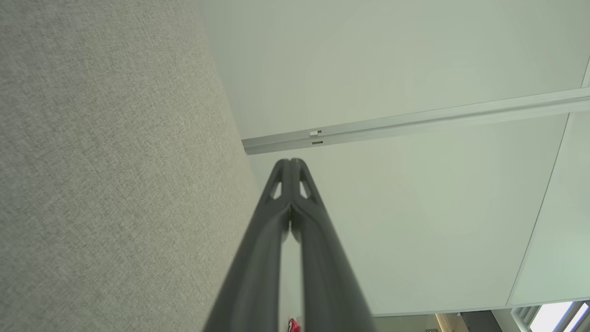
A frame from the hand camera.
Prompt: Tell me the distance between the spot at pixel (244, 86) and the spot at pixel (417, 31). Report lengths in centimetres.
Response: 48 cm

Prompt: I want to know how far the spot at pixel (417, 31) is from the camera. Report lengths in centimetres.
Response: 62 cm

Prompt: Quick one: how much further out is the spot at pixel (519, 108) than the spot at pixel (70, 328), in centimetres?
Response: 59 cm

